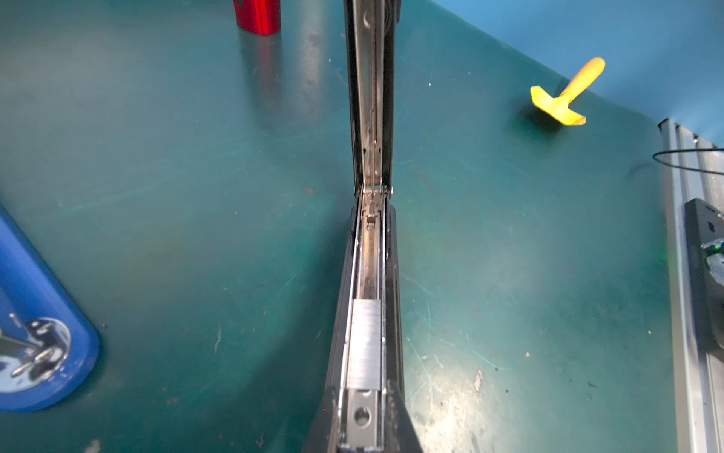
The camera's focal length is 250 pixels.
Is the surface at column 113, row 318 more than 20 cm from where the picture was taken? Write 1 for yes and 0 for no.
0
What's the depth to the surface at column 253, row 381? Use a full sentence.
The camera is separated from the surface at column 253, row 381 by 12.5 cm.
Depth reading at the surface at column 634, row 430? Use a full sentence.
The distance between the camera and the surface at column 634, row 430 comes out to 15.5 cm.
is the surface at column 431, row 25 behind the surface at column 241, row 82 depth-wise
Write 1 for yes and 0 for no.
1
